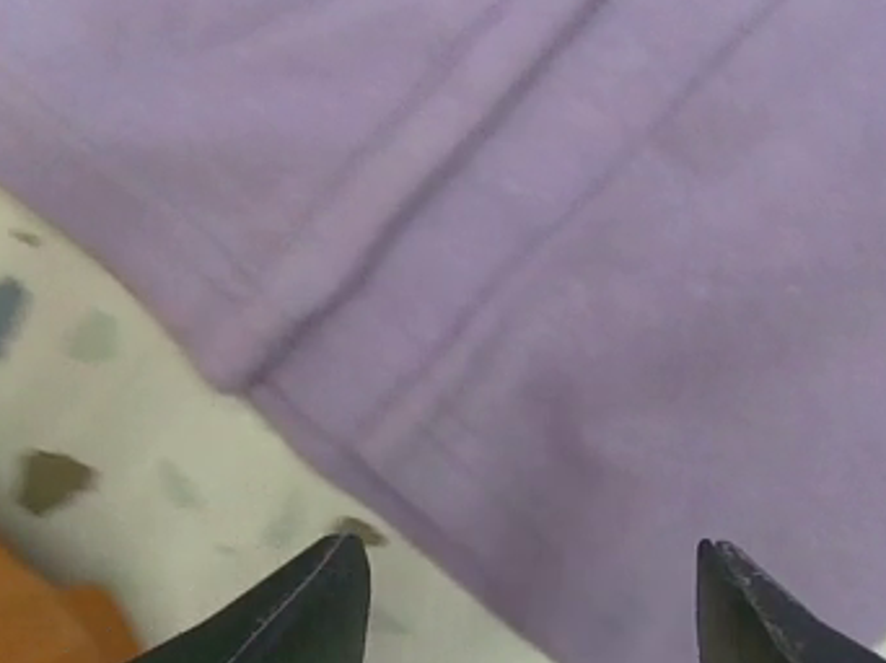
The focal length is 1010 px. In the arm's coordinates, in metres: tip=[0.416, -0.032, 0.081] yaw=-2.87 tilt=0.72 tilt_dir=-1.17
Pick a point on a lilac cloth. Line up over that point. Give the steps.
Lilac cloth: pixel (656, 156)
Spot straight below the gripper: (578, 464)
Gap right in the picture ≈ 0.016 m
Gap up in the picture ≈ 0.065 m
Picture right, in the arm's axes = (cos(yaw), sin(yaw)) = (cos(-2.87), sin(-2.87)) = (-0.963, -0.268)
Picture up, in the arm's axes = (-sin(yaw), cos(yaw)) = (0.268, -0.963)
Move = gap right * picture right + gap up * picture up = 0.016 * (-0.963, -0.268) + 0.065 * (0.268, -0.963) = (0.002, -0.067) m
Target = tip + move = (0.416, -0.032) + (0.002, -0.067) = (0.418, -0.099) m
Distance to move = sqrt(0.002^2 + (-0.067)^2) = 0.067 m
Lined up before moving (within 0.02 m)? 0.067 >= 0.02, so no
